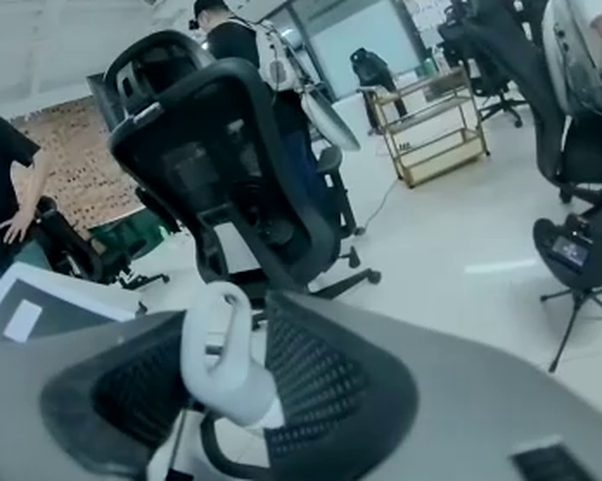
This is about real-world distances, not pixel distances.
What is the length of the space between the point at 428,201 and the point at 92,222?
3708 millimetres

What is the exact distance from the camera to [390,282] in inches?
49.90

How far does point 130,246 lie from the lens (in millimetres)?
1810

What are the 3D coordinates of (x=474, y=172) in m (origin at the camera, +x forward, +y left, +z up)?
(1.692, -1.219, 0.396)

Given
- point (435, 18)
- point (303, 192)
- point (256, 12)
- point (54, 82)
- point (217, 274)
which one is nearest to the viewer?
point (303, 192)

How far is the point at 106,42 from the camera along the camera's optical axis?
2061 millimetres

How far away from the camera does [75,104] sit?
7.872ft

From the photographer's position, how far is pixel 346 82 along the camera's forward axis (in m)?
3.906

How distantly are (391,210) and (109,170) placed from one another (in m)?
3.557

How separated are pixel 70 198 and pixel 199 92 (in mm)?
3380

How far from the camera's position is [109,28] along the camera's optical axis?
1.849 metres

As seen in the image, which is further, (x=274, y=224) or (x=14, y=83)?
(x=14, y=83)

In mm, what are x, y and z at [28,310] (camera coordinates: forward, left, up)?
(76, 109, -39)

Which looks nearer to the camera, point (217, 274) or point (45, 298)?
point (45, 298)

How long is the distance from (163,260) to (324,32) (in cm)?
420.5

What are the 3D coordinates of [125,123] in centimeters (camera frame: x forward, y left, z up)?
(52.4, 45.0, 28.6)

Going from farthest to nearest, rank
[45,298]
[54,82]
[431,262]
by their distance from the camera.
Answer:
[54,82], [431,262], [45,298]

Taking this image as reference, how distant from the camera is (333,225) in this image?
817 mm

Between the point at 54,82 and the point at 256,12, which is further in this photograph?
the point at 256,12

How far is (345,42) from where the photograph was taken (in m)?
3.474

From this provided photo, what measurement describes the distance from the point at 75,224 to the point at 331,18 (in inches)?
194.86

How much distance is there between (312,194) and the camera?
77.1cm

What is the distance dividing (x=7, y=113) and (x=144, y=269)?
8.845 ft
